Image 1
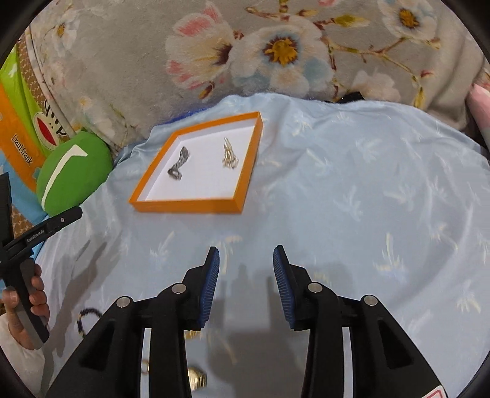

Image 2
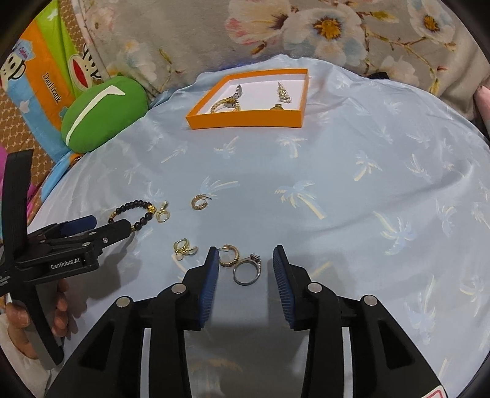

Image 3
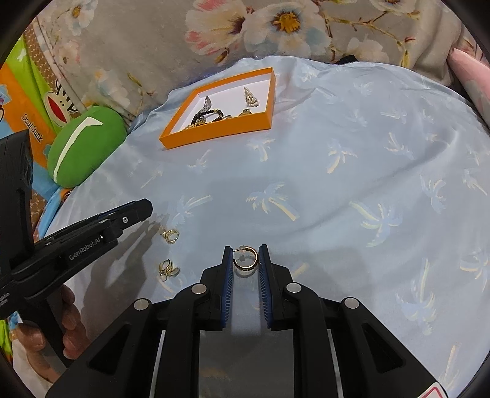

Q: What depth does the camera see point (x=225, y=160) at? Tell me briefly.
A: The camera sees point (x=225, y=160) at a depth of 24.1 cm.
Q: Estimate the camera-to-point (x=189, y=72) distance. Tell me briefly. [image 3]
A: The depth of point (x=189, y=72) is 43.5 cm.
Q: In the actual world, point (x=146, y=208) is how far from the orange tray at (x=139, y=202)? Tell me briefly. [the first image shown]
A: Point (x=146, y=208) and the orange tray at (x=139, y=202) sit about 1.5 cm from each other.
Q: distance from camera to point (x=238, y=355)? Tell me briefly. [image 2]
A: Measured from the camera, point (x=238, y=355) is 9.3 cm away.
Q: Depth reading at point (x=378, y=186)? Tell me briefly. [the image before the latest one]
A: The distance from the camera to point (x=378, y=186) is 16.2 cm.
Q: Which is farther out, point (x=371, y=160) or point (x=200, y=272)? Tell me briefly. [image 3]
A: Comparing how far point (x=371, y=160) and point (x=200, y=272) are from the camera, the farther is point (x=371, y=160).
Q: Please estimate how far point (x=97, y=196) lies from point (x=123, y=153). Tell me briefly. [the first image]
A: Measured point to point, point (x=97, y=196) and point (x=123, y=153) are 20.5 cm apart.
